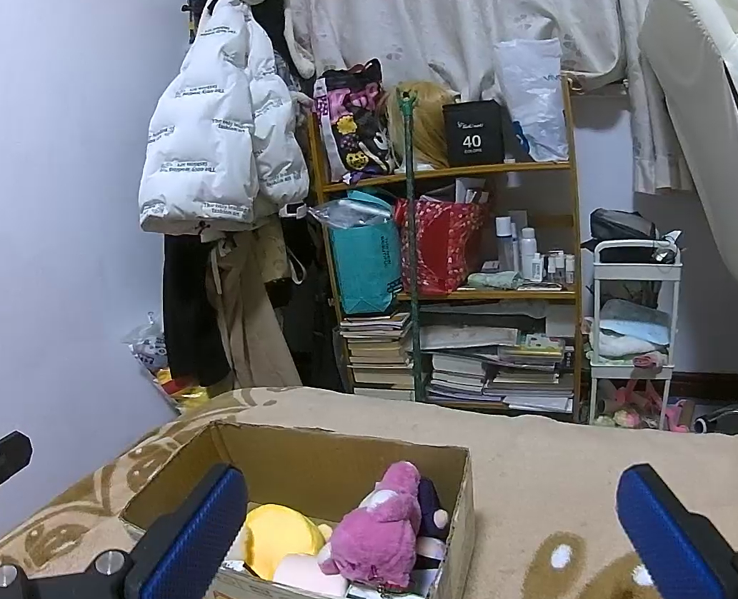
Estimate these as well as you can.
Prompt: Report the depth value at the black box @ [473, 131]. In centimetres, please. A rough figure will do.
Response: roughly 101 cm

Prompt: Tell me how far into the scene pixel [525, 349] sits, measured from the camera. In centimetres, please. A rough figure will do.
Response: roughly 111 cm

Prompt: From this vantage point, how far off is pixel [465, 200] (centimetres)? A rough figure will do.
Response: roughly 107 cm

Prompt: Which one is more in the foreground, pixel [634, 567] or pixel [626, 345]?
Response: pixel [634, 567]

Prompt: Which of these is closer to the viewer: pixel [492, 153] or pixel [637, 365]?
Response: pixel [637, 365]

Prompt: Calculate the distance from pixel [476, 452] to pixel [634, 567]. In centimetres, please. A rough figure will do.
Response: roughly 23 cm

